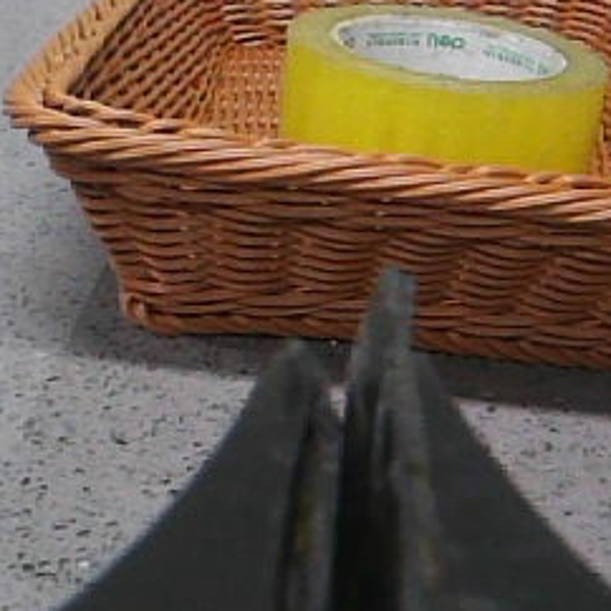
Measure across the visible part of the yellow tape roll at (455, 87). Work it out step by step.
Actual size ≈ 10.4 cm
Edges: (287, 66), (603, 102)
Size in pixels = √((603 - 287)² + (102 - 66)²) = 318 px
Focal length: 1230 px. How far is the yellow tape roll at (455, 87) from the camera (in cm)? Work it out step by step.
Distance from the camera = focal length × actual size / size in pixels = 1230 × 10.4 / 318 = 40.2 cm
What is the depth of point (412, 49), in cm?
46.9
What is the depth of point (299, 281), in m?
0.33
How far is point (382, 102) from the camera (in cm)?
38.1
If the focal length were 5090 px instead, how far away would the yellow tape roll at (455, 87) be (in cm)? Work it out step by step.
Distance from the camera = focal length × actual size / size in pixels = 5090 × 10.4 / 318 = 166.5 cm
